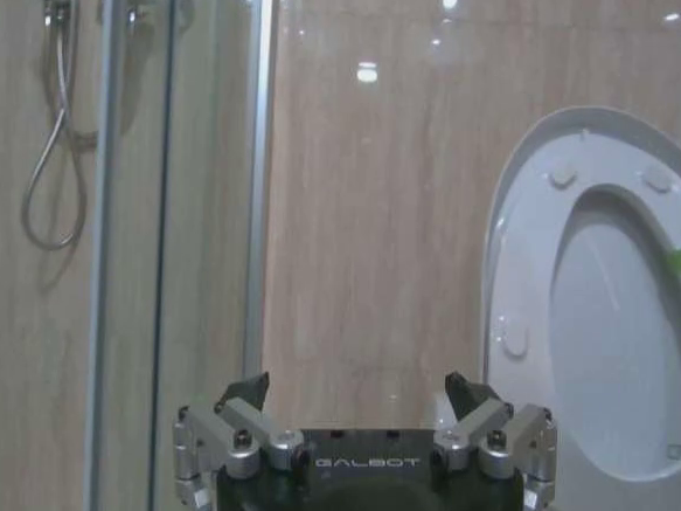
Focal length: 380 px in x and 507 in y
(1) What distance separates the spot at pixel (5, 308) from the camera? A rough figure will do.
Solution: 36in.
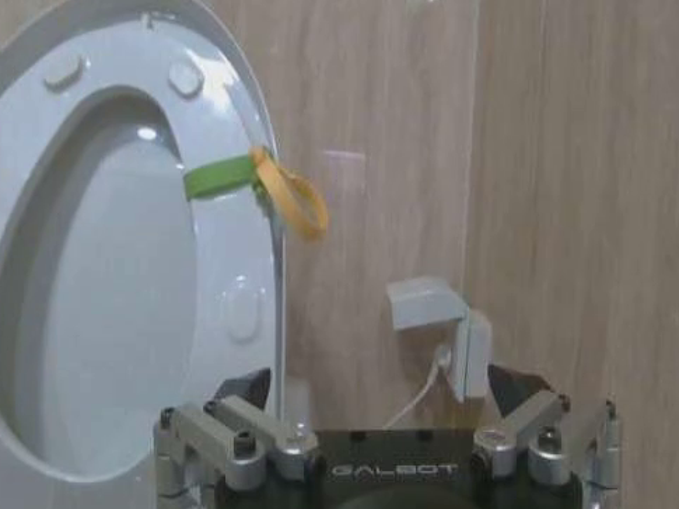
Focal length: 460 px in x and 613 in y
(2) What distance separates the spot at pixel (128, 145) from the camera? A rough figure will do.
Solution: 21in.
